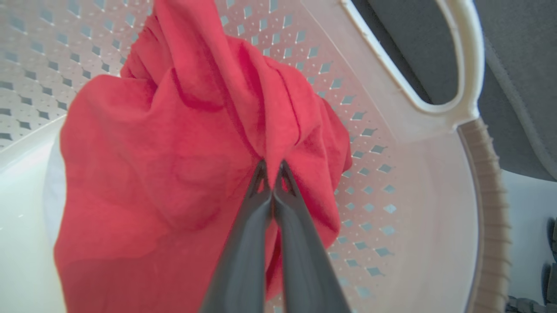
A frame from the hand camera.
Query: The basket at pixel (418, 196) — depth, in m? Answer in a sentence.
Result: The basket at pixel (418, 196) sits 0.116 m from the camera.
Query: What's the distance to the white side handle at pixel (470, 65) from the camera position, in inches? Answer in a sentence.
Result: The z-distance from the camera to the white side handle at pixel (470, 65) is 3.2 in.
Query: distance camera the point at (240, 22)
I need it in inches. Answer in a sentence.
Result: Relative to the camera, the point at (240, 22) sits at a depth of 5.4 in.
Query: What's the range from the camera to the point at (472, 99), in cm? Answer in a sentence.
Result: Looking through the camera, the point at (472, 99) is about 8.7 cm away.
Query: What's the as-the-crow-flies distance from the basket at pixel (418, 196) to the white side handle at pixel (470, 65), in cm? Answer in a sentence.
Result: The basket at pixel (418, 196) and the white side handle at pixel (470, 65) sit about 6.8 cm from each other.
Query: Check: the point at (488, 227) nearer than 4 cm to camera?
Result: no
